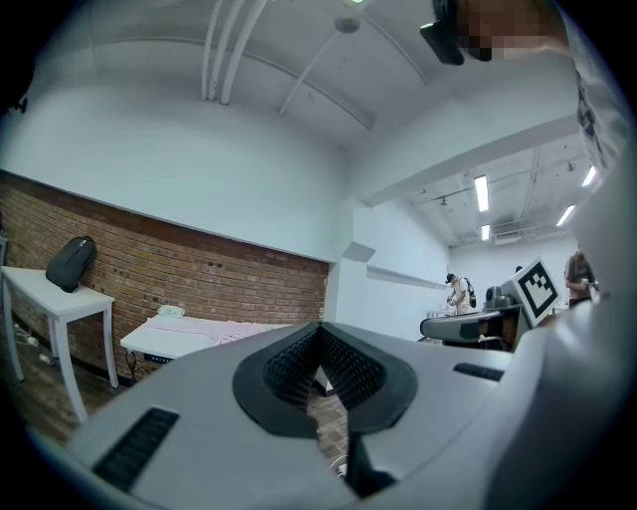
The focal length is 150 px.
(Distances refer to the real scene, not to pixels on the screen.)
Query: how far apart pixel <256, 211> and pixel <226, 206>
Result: about 13.1 cm
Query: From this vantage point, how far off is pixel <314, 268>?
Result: about 80.9 cm
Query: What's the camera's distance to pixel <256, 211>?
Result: about 63.4 cm
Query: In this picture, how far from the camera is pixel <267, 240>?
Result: about 65.0 cm
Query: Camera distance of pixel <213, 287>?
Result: about 52.5 cm
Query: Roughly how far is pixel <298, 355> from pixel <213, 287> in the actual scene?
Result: about 61.1 cm
